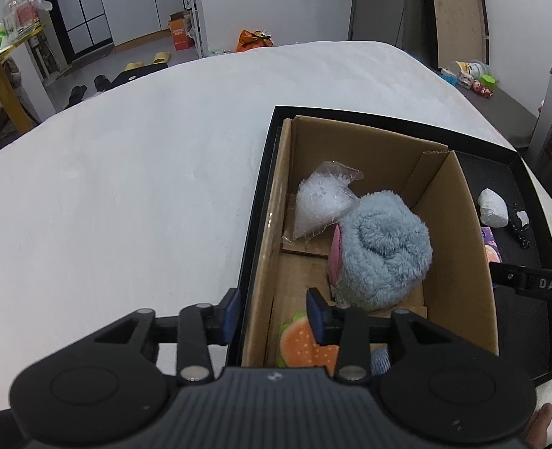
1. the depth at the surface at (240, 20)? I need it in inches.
Estimated at 43.2 inches.
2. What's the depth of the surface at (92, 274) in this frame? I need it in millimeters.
About 237 millimeters from the camera.
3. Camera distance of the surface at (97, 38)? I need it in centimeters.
Around 183.6 centimeters.
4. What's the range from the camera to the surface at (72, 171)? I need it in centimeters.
Somewhere near 32.8 centimeters.
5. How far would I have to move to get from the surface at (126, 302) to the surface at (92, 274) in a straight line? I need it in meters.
Roughly 0.060 meters.
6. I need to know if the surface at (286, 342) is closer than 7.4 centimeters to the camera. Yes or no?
No.
